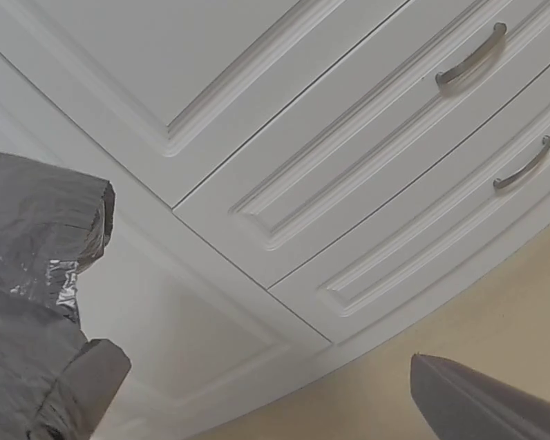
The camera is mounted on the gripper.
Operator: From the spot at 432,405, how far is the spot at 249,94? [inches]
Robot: 13.8 inches
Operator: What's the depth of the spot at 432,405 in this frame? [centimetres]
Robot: 8.7 centimetres
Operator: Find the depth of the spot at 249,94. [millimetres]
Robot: 375 millimetres
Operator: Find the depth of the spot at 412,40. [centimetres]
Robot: 35.5 centimetres
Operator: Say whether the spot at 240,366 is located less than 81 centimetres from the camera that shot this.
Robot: yes
